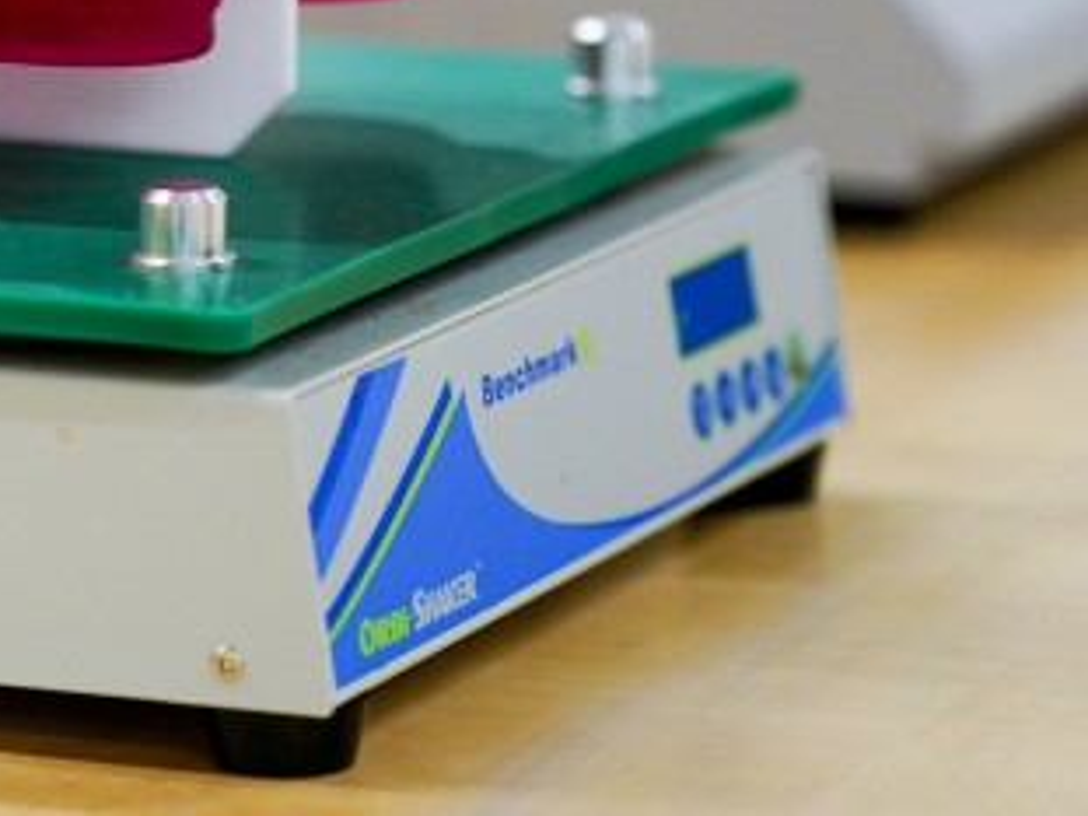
Input: Next, the distance between the surface at (187, 124) and the black machine foot at (288, 744).
Output: 0.16 meters.
Input: Next, the distance between the surface at (1, 92) and the surface at (760, 222).
Output: 0.17 meters.
Input: What is the distance between the camera and the surface at (760, 222)?
Output: 1.38 meters.
Input: Range to the black machine foot at (288, 744)?
Output: 1.20 meters.
Input: Can you tell how far the surface at (187, 124) is from the camera?
Output: 1.32 meters.
